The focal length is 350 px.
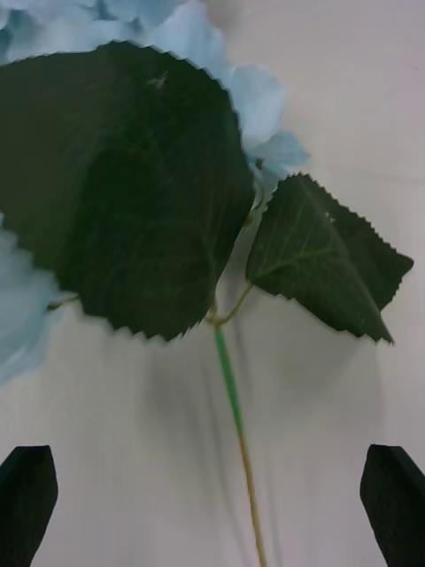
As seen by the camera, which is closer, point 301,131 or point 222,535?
point 222,535

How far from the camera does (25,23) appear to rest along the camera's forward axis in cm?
15.2

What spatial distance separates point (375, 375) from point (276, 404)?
0.056 m

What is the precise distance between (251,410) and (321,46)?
218mm

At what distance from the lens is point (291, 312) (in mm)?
181

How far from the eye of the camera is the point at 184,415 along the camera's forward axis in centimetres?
16.6

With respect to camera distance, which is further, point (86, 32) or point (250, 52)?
point (250, 52)

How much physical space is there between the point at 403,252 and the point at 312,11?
162 mm

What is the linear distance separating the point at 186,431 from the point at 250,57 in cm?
21.2

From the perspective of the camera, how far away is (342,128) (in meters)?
0.203

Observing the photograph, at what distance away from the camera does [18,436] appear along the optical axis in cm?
15.6

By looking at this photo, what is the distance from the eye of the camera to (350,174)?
199 mm

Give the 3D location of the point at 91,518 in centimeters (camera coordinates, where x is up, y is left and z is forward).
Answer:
(-10.5, 5.3, 15.4)

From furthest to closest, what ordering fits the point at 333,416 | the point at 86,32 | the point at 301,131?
the point at 301,131 > the point at 333,416 > the point at 86,32

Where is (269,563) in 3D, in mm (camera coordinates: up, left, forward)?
(-129, -27, 159)

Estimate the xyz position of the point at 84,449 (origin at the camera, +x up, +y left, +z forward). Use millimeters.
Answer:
(-76, 58, 158)

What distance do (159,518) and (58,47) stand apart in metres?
0.218

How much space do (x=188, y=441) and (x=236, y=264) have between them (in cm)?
9.0

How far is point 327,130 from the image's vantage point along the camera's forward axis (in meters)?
0.202

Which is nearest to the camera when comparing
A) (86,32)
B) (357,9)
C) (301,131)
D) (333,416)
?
(86,32)

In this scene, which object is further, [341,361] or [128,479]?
[341,361]

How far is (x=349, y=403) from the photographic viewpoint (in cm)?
17.6

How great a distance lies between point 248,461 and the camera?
16.5cm
